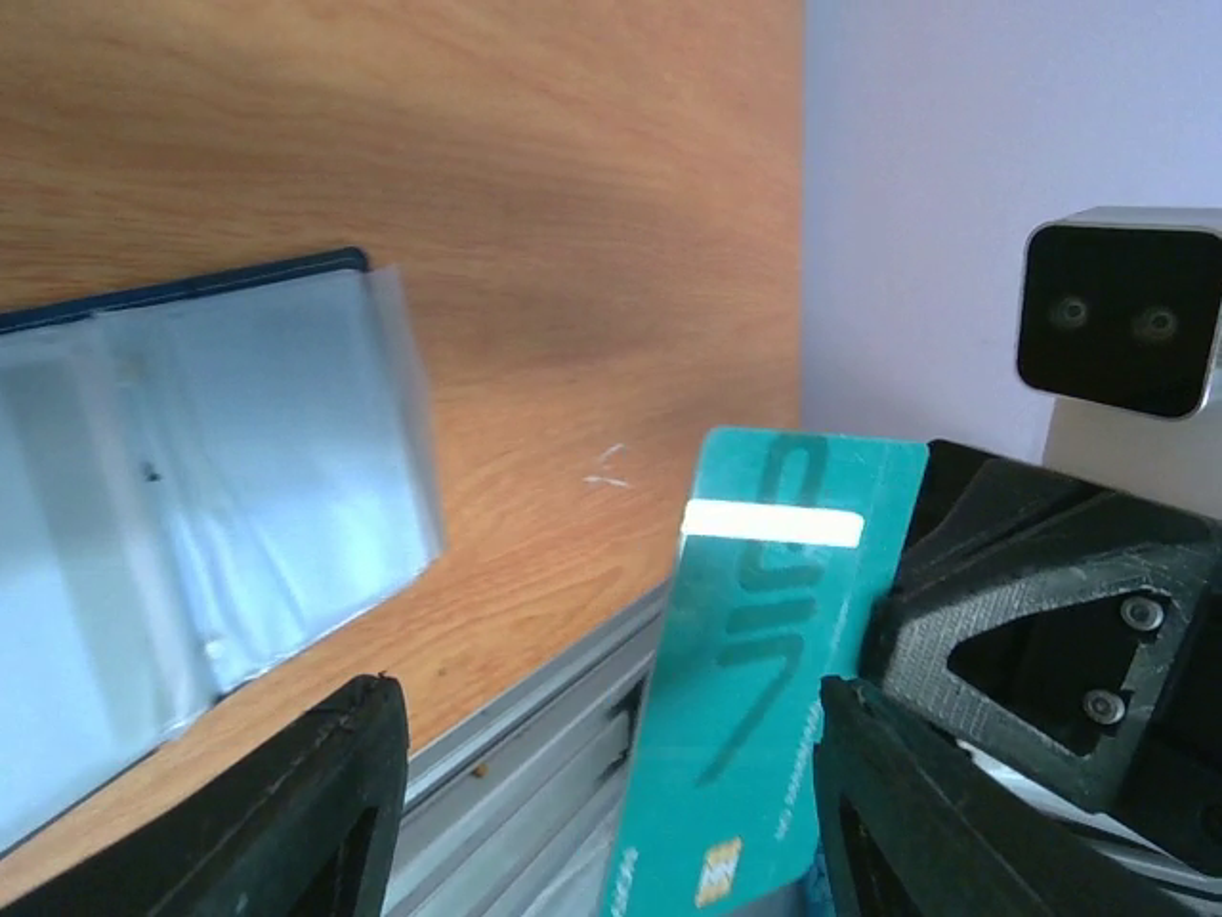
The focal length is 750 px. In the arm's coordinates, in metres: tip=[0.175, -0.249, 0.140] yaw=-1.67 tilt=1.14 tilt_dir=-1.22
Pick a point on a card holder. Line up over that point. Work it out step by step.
Card holder: at (218, 482)
Going straight down, the gripper lands at: (77, 599)
Offset right in the image ≈ 0.033 m
Offset up in the image ≈ 0.021 m
Image right, in the arm's axes = (cos(yaw), sin(yaw)) = (cos(-1.67), sin(-1.67)) = (-0.099, -0.995)
Image up, in the arm's axes = (-sin(yaw), cos(yaw)) = (0.995, -0.099)
Move = offset right × image right + offset up × image up = 0.033 × (-0.099, -0.995) + 0.021 × (0.995, -0.099) = (0.018, -0.035) m
Target = tip + move = (0.175, -0.249) + (0.018, -0.035) = (0.193, -0.284) m
Distance to move = √(0.018² + (-0.035)²) = 0.039 m
Lined up before moving (within 0.02 m)? 0.039 ≥ 0.02, so no
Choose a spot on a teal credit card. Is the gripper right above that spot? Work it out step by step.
Teal credit card: at (795, 520)
Going straight down, the gripper lands at: (77, 599)
Offset right in the image ≈ 0.028 m
Offset up in the image ≈ 0.023 m
Image right, in the arm's axes = (cos(yaw), sin(yaw)) = (cos(-1.67), sin(-1.67)) = (-0.099, -0.995)
Image up, in the arm's axes = (-sin(yaw), cos(yaw)) = (0.995, -0.099)
Move = offset right × image right + offset up × image up = 0.028 × (-0.099, -0.995) + 0.023 × (0.995, -0.099) = (0.020, -0.030) m
Target = tip + move = (0.175, -0.249) + (0.020, -0.030) = (0.195, -0.279) m
Distance to move = √(0.020² + (-0.030)²) = 0.036 m
Lined up (within 0.02 m)? 0.036 ≥ 0.02, so no
